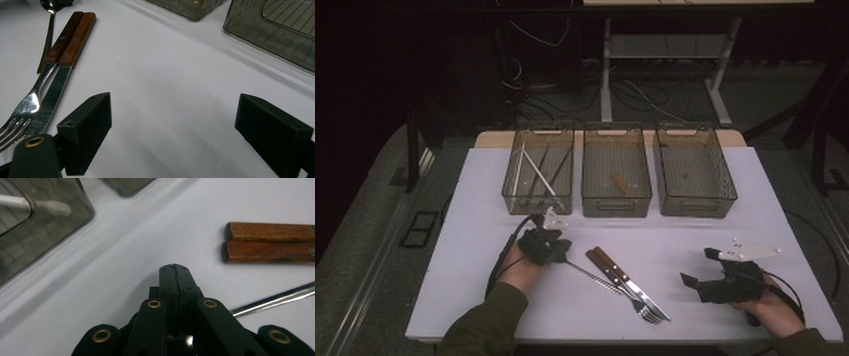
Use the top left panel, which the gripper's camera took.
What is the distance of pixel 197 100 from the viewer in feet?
0.468

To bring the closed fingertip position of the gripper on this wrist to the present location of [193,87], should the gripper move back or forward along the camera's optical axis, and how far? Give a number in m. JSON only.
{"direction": "forward", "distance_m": 0.039}

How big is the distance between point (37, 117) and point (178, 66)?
13.7 cm

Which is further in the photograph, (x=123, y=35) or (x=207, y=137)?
(x=123, y=35)

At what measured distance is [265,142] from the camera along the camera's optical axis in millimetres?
74

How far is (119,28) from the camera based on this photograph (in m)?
0.213

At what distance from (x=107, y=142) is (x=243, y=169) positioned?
9.9 centimetres

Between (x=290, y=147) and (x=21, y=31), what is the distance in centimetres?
30.6

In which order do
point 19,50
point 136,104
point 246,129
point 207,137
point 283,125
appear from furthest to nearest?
point 19,50, point 136,104, point 207,137, point 246,129, point 283,125

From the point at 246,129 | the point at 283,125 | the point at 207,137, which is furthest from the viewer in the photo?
the point at 207,137

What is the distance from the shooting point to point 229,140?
121 millimetres

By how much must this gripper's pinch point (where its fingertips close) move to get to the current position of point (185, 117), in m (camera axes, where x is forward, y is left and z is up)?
(0.021, -0.014, -0.017)

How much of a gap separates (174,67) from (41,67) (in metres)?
0.146

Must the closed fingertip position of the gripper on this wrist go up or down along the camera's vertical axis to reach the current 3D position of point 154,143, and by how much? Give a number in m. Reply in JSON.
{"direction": "down", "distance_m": 0.035}

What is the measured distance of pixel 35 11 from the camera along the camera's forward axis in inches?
9.99

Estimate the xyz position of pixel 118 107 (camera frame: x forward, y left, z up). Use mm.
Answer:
(142, 34, -17)

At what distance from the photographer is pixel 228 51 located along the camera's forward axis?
178 mm

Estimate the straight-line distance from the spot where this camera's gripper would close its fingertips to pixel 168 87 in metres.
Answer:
0.042

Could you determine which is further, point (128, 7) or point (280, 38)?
point (128, 7)

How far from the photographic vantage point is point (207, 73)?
161 mm

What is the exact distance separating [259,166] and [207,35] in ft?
0.478

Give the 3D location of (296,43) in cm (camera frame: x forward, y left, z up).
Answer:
(14.9, -12.9, 4.2)

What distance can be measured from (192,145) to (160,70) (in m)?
0.079

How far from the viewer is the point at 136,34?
0.203m

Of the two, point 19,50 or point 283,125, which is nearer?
point 283,125

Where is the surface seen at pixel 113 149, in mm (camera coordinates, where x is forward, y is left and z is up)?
(121, 33, -45)

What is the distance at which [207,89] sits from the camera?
0.149 meters
